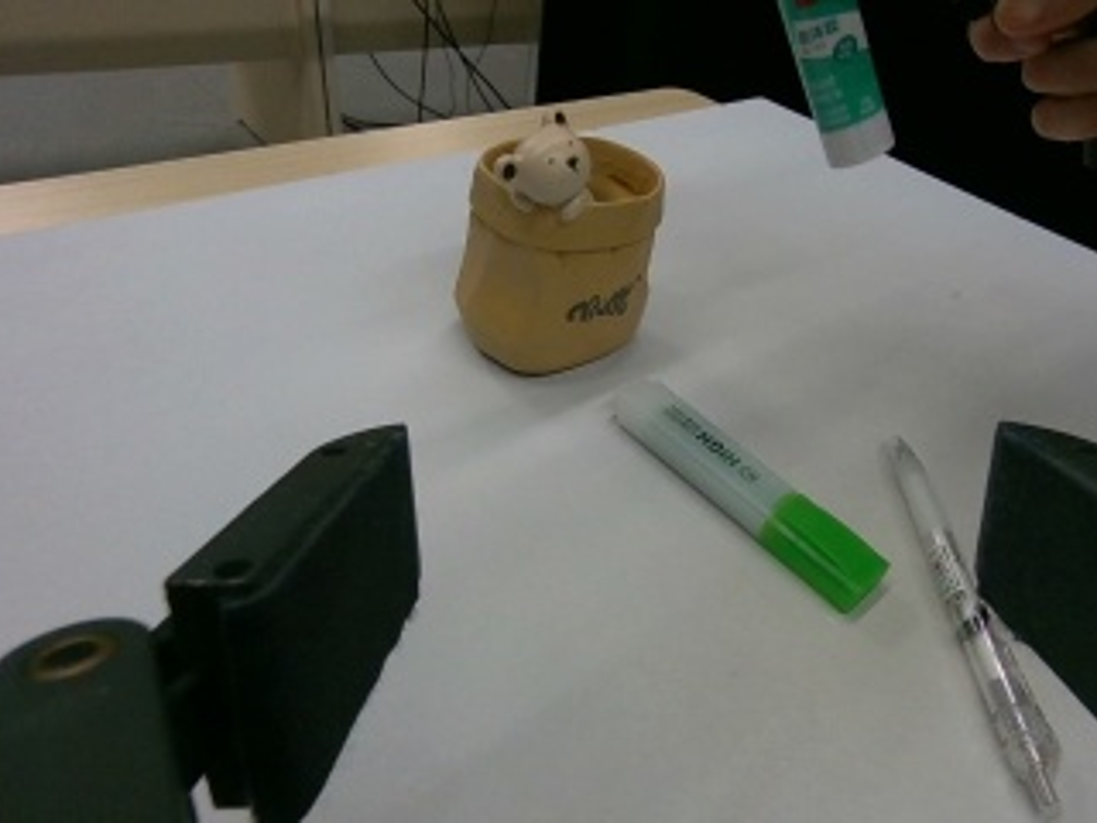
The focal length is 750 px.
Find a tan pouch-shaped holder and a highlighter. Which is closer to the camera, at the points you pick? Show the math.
Tan pouch-shaped holder: at (553, 289), depth ~ 29.2 cm
Highlighter: at (800, 533), depth ~ 25.6 cm
Depths: 25.6 < 29.2
Answer: highlighter
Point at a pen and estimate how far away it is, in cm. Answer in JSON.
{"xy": [1023, 728], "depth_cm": 21.9}
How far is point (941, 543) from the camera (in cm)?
27.0
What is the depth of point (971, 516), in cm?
29.7
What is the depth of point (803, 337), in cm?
37.7
